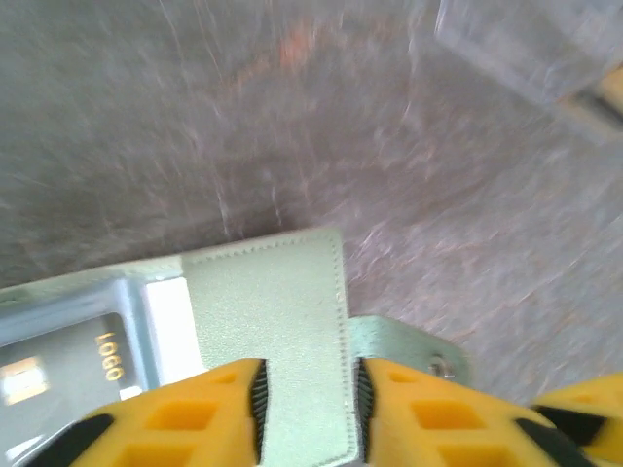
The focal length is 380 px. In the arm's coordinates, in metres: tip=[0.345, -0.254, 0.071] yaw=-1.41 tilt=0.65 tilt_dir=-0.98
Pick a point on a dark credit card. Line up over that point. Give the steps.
Dark credit card: pixel (58, 361)
Going straight down, the gripper lands at: (229, 309)
Offset right in the picture ≈ -0.052 m
Offset up in the picture ≈ -0.003 m
Picture right, in the arm's axes = (cos(yaw), sin(yaw)) = (cos(-1.41), sin(-1.41)) = (0.160, -0.987)
Picture up, in the arm's axes = (-sin(yaw), cos(yaw)) = (0.987, 0.160)
Move = offset right × picture right + offset up × picture up = -0.052 × (0.160, -0.987) + (-0.003) × (0.987, 0.160) = (-0.011, 0.051) m
Goal = tip + move = (0.345, -0.254) + (-0.011, 0.051) = (0.334, -0.203) m
Length of the move = √((-0.011)² + 0.051²) = 0.052 m
Lined up already (within 0.02 m)? 0.052 ≥ 0.02, so no
